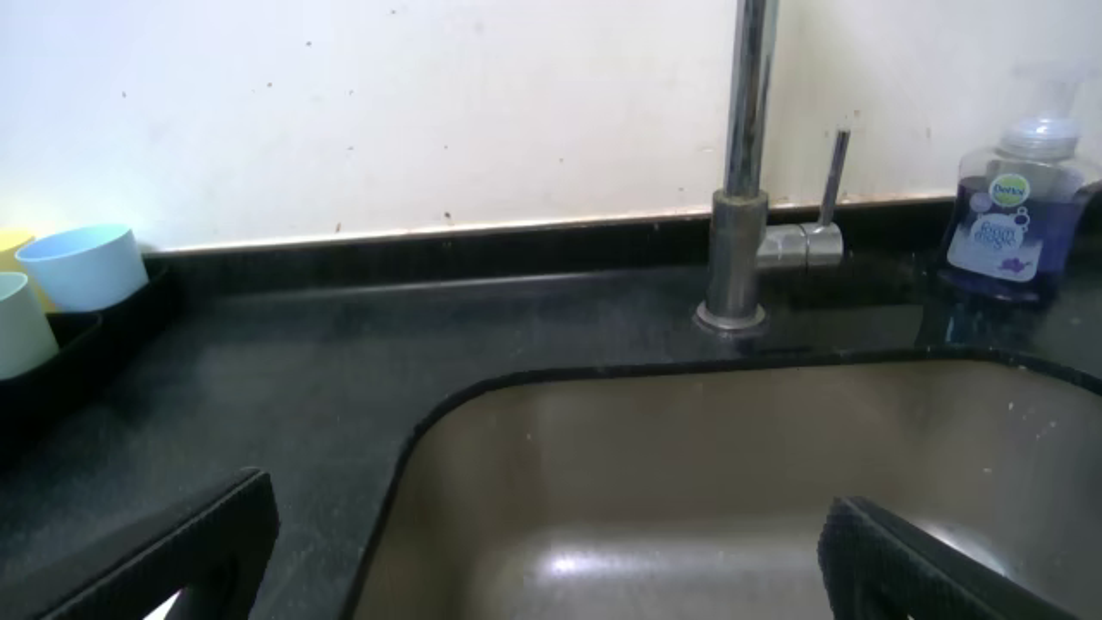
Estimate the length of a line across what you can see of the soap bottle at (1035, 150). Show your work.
Physical span ≈ 19.1 cm
Edges: (1002, 299), (1054, 66)
Apparent span = sqrt((1054 - 1002)^2 + (299 - 66)^2) = 239 px
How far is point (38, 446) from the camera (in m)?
0.362
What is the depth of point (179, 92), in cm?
44.0
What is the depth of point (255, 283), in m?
0.503
